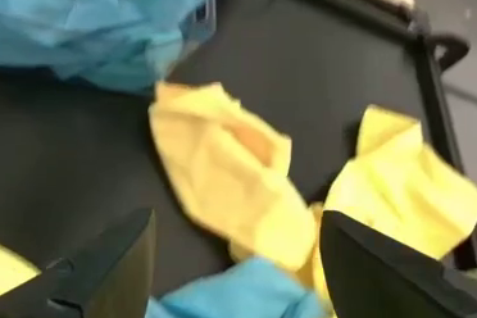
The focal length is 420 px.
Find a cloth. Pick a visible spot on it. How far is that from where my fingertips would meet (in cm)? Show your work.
Where the fingertips would meet: pixel (243, 223), depth ≈ 10.9 cm
Cloth: pixel (223, 151), depth ≈ 37.2 cm
Forward = object depth - fingertip depth = 37.2 - 10.9 = 26.3 cm
Right of the fingertips ≈ 0.8 cm
Down from the fingertips ≈ -2.0 cm
Distance = √(forward² + right² + down²) = √(26.3² + 0.8² + (-2.0)²) = 26.4 cm
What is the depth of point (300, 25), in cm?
61.9
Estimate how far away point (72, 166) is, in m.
0.385
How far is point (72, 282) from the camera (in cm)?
6.4
